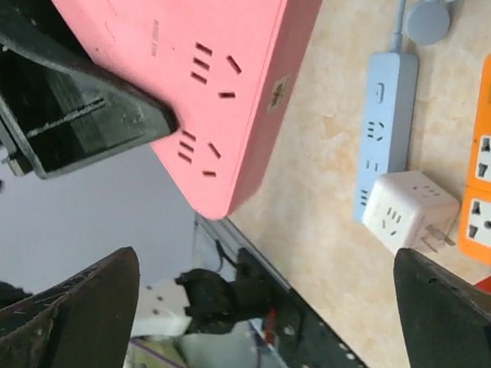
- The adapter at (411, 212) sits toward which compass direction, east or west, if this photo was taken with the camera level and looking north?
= east
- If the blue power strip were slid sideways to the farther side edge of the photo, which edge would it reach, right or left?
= left
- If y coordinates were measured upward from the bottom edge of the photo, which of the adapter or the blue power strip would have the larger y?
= the blue power strip
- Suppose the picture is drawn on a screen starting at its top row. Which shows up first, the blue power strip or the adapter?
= the blue power strip
